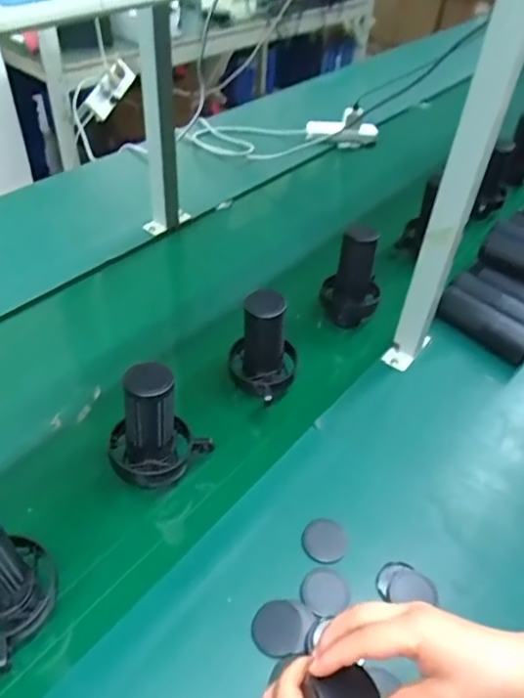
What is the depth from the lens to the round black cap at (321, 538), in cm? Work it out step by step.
Edges: (301, 541), (347, 541)
Physical size across the line of sight ≈ 5.3 cm
Size in pixels = 347 - 301 = 46 px
Focal length ≈ 550 px
Distance from the camera = focal length × physical size / size in pixels = 550 × 5.3 / 46 = 63.4 cm
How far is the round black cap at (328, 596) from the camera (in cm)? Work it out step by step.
Edges: (299, 592), (350, 592)
Physical size across the line of sight ≈ 5.4 cm
Size in pixels = 350 - 299 = 51 px
Distance from the camera = focal length × physical size / size in pixels = 550 × 5.4 / 51 = 58.2 cm
